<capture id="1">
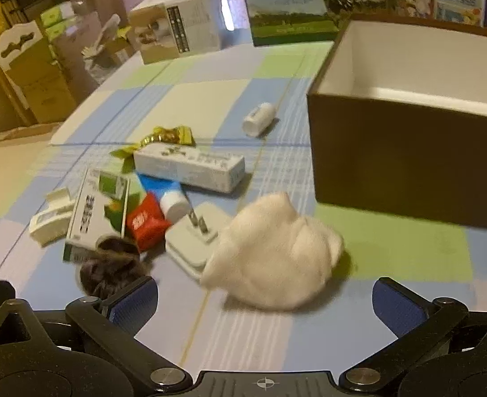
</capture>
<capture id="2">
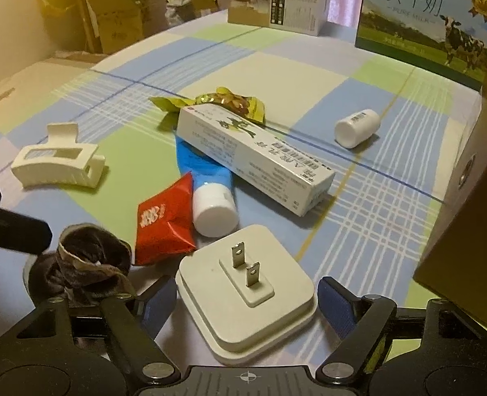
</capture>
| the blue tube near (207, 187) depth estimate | 19.5 cm |
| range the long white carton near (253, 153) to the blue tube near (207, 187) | 4.0 cm |
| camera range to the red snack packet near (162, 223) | 17.2 cm |
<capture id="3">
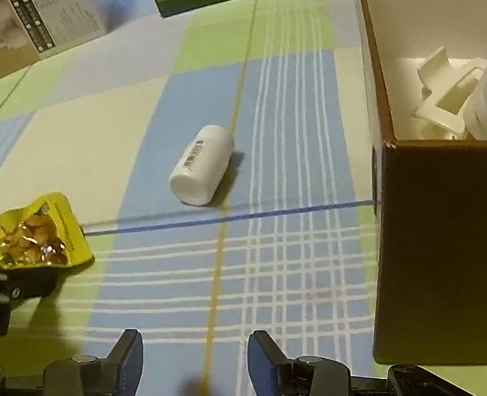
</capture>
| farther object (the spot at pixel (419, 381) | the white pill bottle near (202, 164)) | the white pill bottle near (202, 164) |
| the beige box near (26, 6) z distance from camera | 44.6 cm |
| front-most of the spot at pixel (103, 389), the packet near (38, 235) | the spot at pixel (103, 389) |
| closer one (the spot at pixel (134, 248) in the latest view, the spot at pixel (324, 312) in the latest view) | the spot at pixel (324, 312) in the latest view |
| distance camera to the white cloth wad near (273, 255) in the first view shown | 22.9 cm |
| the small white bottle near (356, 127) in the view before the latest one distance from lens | 25.4 cm |
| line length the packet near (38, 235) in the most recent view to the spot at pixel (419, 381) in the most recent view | 24.8 cm |
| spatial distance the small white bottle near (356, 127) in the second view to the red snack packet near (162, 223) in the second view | 18.5 cm |
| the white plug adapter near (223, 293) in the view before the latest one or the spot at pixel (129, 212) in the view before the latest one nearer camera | the white plug adapter near (223, 293) in the view before the latest one |
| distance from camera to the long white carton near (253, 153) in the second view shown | 20.9 cm |
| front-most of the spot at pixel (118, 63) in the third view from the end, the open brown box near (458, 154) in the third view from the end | the open brown box near (458, 154) in the third view from the end |
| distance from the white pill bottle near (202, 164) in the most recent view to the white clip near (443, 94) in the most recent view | 15.2 cm |
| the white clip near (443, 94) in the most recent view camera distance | 24.2 cm |
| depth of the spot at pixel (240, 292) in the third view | 21.7 cm |
